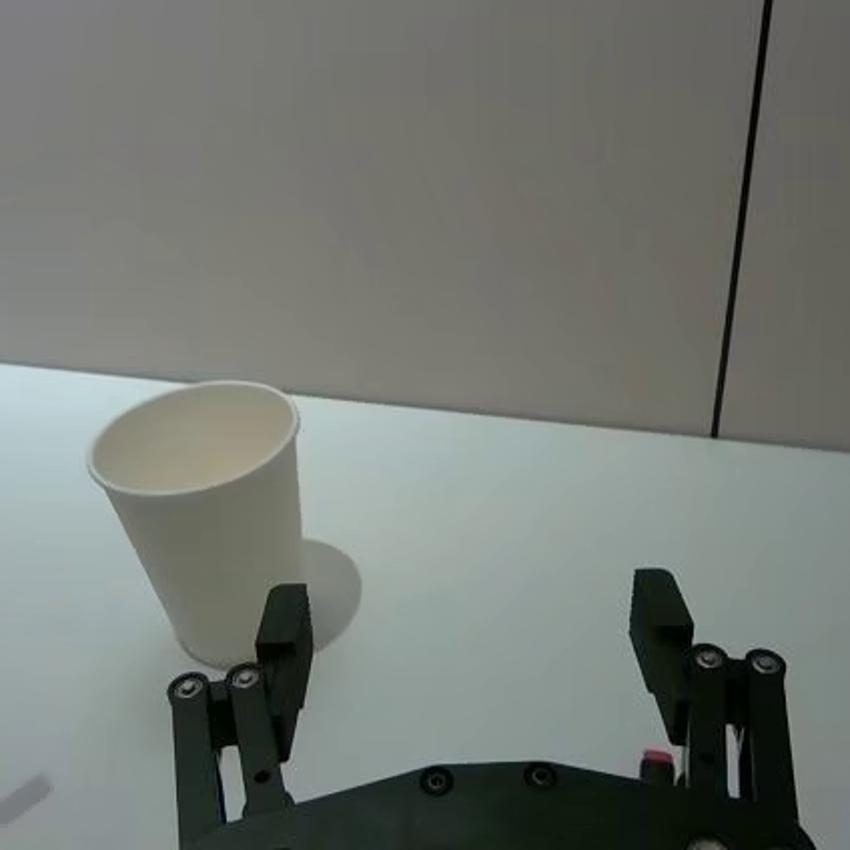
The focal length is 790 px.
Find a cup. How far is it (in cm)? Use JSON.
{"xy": [197, 468], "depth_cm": 38.4}
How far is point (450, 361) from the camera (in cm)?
53.6
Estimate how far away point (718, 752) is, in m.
0.136
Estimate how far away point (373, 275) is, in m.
0.517
